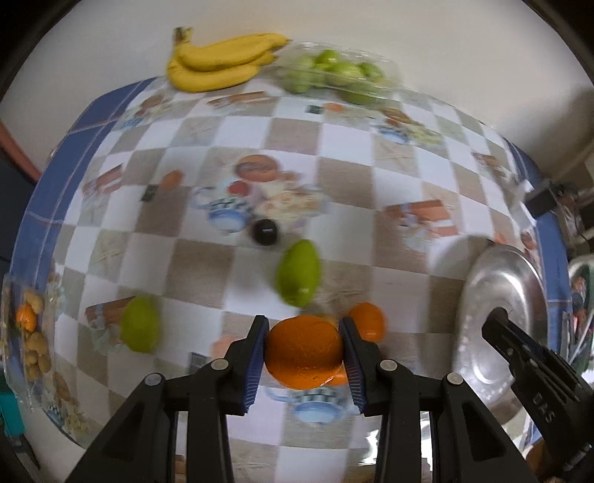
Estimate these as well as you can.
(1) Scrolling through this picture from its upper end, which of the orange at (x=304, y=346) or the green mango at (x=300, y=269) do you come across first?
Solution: the green mango
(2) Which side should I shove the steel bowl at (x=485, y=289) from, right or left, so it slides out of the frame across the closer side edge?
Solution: left
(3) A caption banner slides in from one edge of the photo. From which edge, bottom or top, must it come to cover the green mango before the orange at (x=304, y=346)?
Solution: top
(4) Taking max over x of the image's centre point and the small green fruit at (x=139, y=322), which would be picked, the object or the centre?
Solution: the centre
